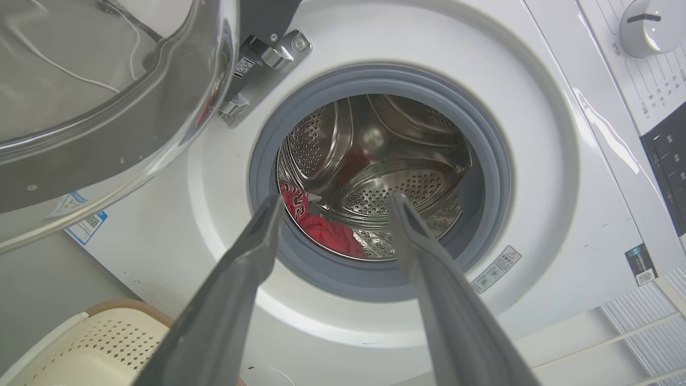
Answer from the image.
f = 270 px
Checking: how far is the surface at 468,251 from my camera right now in centimeters? Round it.
36 centimeters
Estimate depth: the surface at 395,180. Measure in centimeters. Round it.
74 centimeters
Distance of the surface at 279,108 from the lens in centimeters? Round it.
31 centimeters
From the camera, how far is the surface at 234,309 in centimeters? Round it.
7 centimeters
How much farther away does the surface at 291,299 sit than the surface at 149,110 in centimeters? Round it.
27 centimeters
Report the depth value at the surface at 235,132. Measure in centimeters. Round it.
34 centimeters
How far does the surface at 395,180 sit from the surface at 468,251 in centimeters? Round it.
40 centimeters
